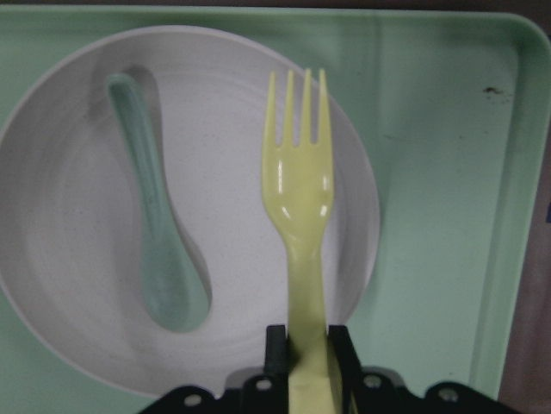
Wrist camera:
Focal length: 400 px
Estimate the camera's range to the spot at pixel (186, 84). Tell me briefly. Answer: It's 20.5 cm away.
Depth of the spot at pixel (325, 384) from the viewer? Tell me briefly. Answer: The depth is 14.9 cm.
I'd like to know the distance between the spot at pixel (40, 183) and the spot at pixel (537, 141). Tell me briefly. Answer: ~27.0 cm
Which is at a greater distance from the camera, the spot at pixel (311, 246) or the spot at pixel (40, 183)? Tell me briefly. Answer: The spot at pixel (40, 183) is further away.
